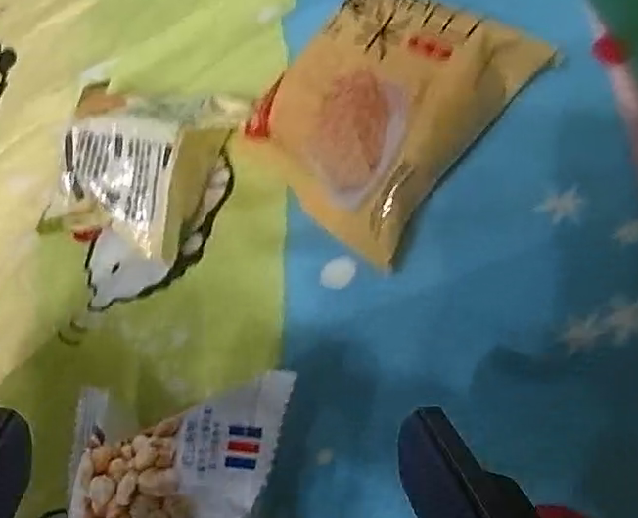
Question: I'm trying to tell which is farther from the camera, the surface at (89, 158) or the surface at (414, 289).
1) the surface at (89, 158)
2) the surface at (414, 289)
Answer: 1)

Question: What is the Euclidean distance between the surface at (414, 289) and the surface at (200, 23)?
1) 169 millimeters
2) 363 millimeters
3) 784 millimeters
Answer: 1)

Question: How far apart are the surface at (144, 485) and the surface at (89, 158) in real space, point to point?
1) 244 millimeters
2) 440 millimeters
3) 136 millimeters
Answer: 3)

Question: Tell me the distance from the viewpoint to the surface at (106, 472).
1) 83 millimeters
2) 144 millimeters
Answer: 2)

